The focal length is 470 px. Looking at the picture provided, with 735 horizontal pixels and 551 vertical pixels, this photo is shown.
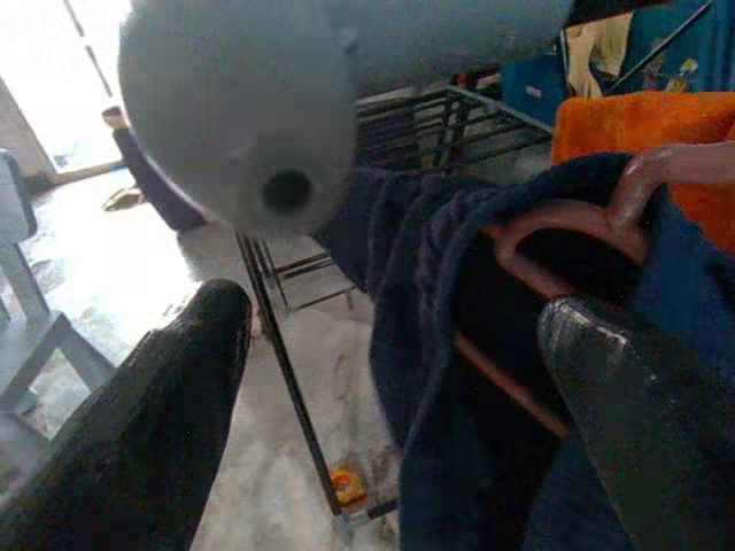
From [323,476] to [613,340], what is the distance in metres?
0.68

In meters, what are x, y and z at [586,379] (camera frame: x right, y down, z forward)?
(0.039, 0.019, 0.084)

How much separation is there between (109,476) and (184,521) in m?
0.02

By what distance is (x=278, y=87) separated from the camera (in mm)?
73

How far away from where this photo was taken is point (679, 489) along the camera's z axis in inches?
2.48

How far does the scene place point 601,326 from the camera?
0.264ft

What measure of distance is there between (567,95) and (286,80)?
0.78 m

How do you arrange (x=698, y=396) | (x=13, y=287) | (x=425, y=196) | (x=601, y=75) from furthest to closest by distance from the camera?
(x=13, y=287)
(x=601, y=75)
(x=425, y=196)
(x=698, y=396)

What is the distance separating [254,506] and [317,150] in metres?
0.88

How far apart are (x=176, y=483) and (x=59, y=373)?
4.279 feet

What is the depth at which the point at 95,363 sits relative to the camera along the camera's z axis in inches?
38.03

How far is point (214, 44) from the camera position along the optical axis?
2.71 inches

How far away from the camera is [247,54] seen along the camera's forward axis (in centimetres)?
7.0

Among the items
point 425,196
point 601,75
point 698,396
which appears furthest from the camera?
point 601,75

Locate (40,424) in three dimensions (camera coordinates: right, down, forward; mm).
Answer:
(-727, 327, 1020)

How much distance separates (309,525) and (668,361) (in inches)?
33.09

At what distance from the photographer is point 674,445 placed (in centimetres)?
6.3

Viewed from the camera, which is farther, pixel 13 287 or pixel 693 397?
pixel 13 287

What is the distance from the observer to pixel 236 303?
0.300 ft

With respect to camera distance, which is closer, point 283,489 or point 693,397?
point 693,397

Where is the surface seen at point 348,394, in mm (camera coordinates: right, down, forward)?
(-46, 251, 987)

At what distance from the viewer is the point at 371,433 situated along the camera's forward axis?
2.988 feet
